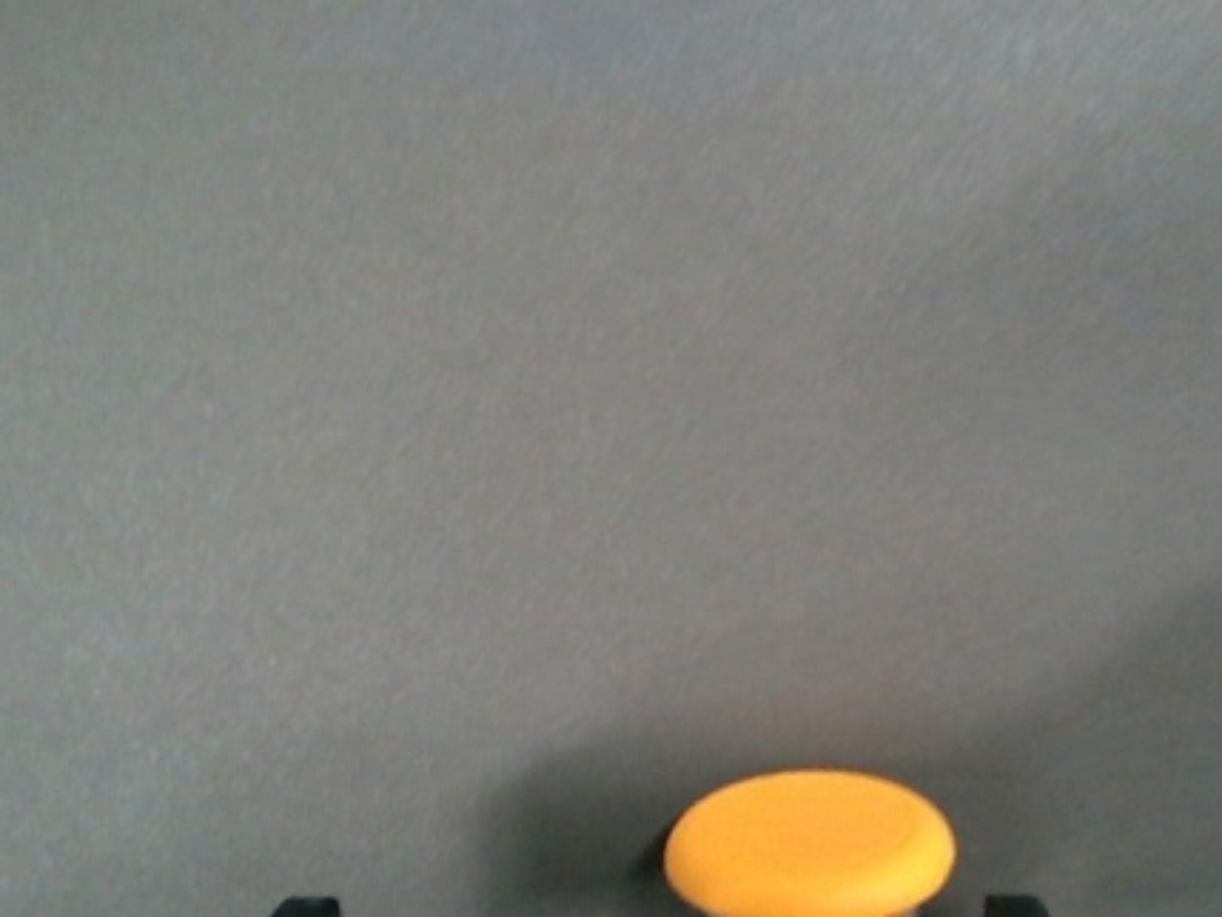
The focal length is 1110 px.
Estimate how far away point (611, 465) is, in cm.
16.7
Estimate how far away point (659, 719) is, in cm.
17.1
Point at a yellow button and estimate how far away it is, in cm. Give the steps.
Position in the image: (804, 858)
Edge pixels: (665, 858), (952, 858)
Size in pixels = 952 − 665 = 287 px
Real size ≈ 3.9 cm
Distance from the camera = focal length × real size / size in pixels = 1110 × 3.9 / 287 = 15.1 cm
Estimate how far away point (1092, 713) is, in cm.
16.8
